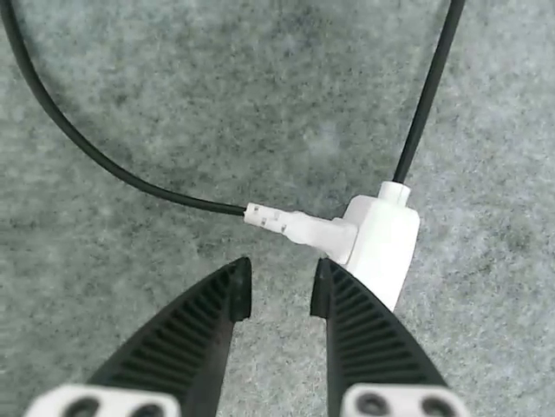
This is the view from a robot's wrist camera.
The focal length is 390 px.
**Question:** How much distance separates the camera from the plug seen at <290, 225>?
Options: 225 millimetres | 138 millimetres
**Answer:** 138 millimetres

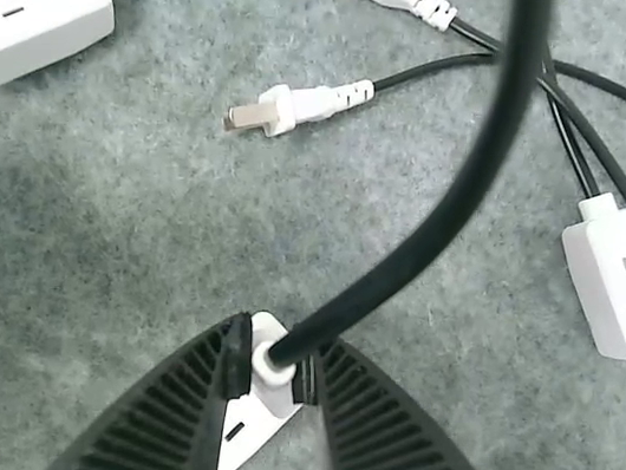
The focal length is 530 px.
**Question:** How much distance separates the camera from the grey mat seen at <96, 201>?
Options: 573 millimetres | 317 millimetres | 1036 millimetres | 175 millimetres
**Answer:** 175 millimetres

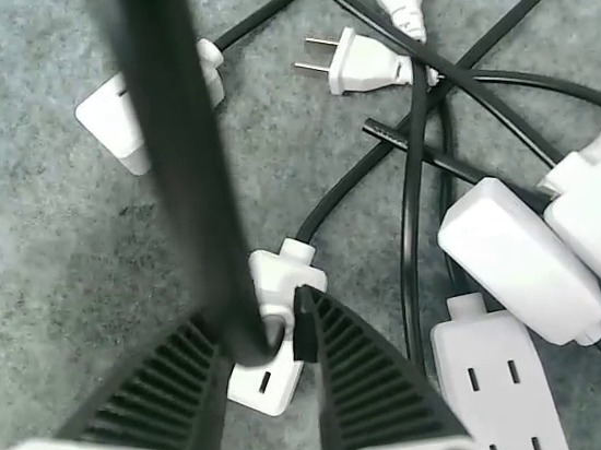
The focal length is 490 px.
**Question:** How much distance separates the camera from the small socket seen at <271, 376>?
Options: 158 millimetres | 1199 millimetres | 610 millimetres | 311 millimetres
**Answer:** 158 millimetres

